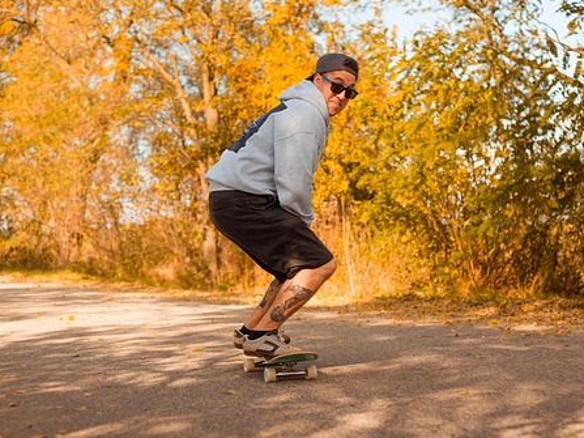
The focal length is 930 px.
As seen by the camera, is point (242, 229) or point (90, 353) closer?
point (242, 229)

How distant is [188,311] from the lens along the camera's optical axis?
431 inches

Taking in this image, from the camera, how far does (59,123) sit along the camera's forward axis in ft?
66.2

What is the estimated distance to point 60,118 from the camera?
66.2ft

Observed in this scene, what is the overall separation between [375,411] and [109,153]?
590 inches

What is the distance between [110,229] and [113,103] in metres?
3.14

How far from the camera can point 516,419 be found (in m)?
4.53

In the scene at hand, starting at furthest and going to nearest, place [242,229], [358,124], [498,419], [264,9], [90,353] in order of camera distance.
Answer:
[264,9] → [358,124] → [90,353] → [242,229] → [498,419]

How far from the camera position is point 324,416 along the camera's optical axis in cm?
470

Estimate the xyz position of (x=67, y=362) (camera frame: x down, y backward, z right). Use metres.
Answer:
(1.05, -6.79, -1.64)

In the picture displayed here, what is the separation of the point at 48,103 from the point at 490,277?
12.5 m

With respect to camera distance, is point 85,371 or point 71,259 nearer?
point 85,371

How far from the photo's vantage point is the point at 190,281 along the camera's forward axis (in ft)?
53.8

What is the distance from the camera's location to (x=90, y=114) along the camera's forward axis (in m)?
19.6

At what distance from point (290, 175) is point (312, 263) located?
59 cm

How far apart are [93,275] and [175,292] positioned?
4223 mm

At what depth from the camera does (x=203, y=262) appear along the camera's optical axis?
1671cm

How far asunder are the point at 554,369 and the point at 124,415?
9.08ft

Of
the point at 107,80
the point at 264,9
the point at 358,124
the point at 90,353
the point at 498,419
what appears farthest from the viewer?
the point at 107,80

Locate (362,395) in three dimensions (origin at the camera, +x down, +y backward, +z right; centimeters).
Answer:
(99, -523, 39)

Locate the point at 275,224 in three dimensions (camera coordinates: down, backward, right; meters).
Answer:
(0.03, -5.77, -0.11)

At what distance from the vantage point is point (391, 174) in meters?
11.4

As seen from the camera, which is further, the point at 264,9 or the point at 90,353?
the point at 264,9
